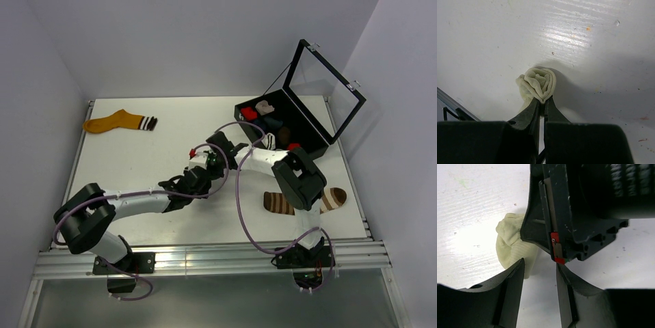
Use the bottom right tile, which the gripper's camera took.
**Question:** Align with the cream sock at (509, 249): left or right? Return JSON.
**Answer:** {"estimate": "left"}

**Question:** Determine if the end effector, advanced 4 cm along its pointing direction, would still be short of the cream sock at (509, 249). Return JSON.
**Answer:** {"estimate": false}

